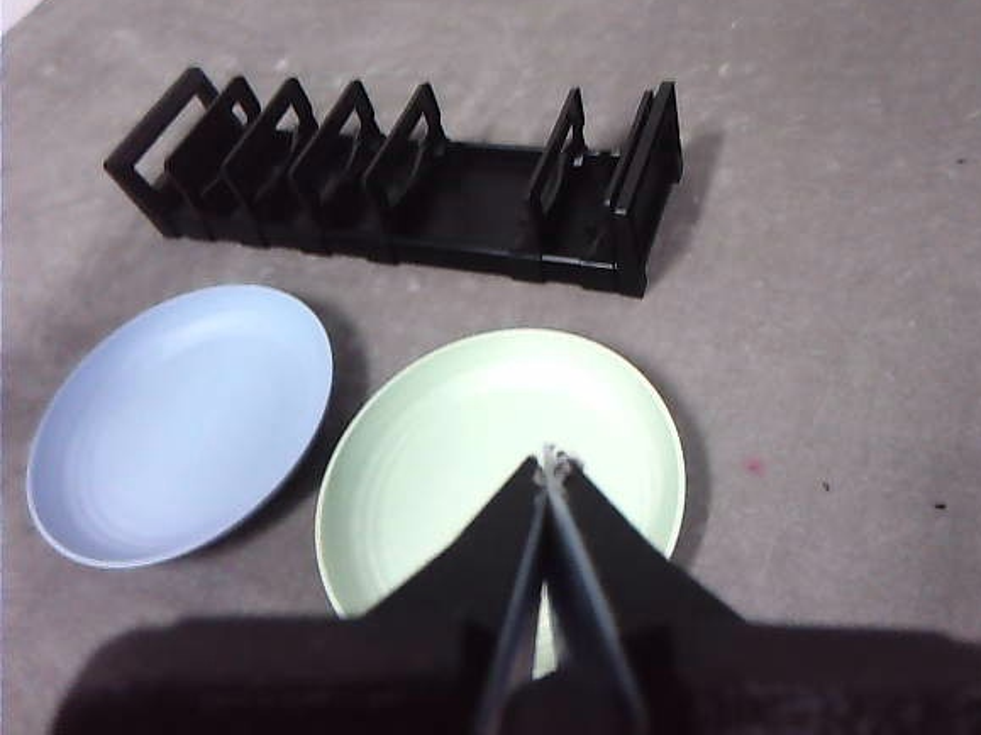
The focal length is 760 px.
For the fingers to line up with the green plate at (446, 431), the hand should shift 6.5 cm to the left.
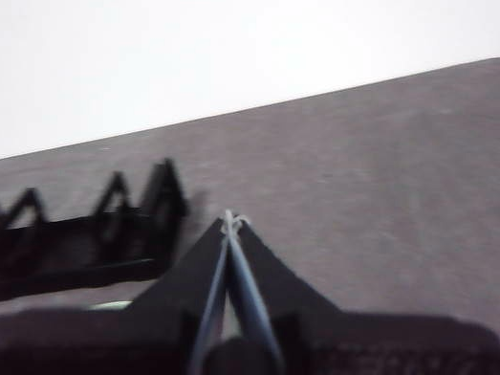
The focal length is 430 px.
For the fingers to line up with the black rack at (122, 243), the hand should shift 12.5 cm to the left.
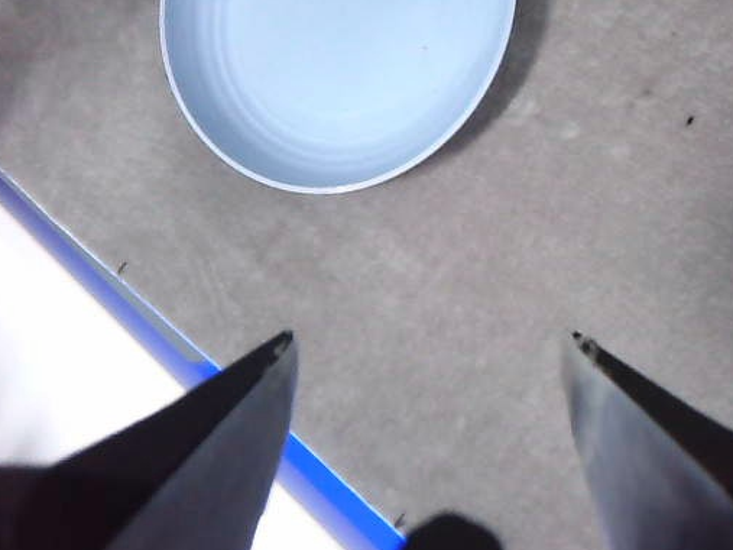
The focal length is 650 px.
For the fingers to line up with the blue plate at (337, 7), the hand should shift 5.6 cm to the left.
